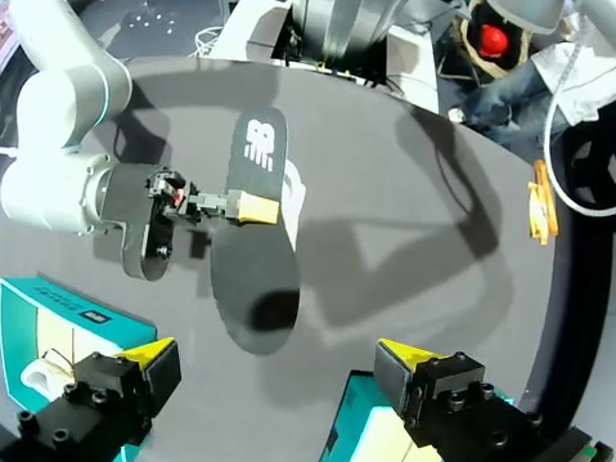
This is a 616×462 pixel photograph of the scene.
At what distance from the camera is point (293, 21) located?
77.4 centimetres

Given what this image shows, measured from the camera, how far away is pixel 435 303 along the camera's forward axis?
0.52m

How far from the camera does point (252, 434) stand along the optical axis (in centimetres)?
44.1

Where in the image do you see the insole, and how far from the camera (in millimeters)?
[253,249], 259 millimeters

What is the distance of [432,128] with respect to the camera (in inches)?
22.64

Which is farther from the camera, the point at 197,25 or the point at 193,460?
the point at 197,25

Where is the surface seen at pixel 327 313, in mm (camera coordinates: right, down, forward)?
(37, 153, 494)

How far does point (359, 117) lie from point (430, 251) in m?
0.32

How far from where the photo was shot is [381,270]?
1.694 ft

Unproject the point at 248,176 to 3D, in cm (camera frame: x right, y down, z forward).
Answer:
(-5.9, -5.5, 26.6)

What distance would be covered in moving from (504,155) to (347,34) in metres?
0.59

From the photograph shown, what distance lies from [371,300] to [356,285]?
4.3cm

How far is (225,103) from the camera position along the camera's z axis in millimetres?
518

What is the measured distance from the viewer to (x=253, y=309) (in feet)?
0.82

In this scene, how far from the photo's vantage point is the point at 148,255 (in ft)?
0.73

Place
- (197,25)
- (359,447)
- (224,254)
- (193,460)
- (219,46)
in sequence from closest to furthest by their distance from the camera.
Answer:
(224,254), (359,447), (193,460), (219,46), (197,25)

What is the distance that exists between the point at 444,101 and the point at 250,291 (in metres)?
1.88

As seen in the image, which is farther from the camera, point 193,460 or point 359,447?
point 193,460
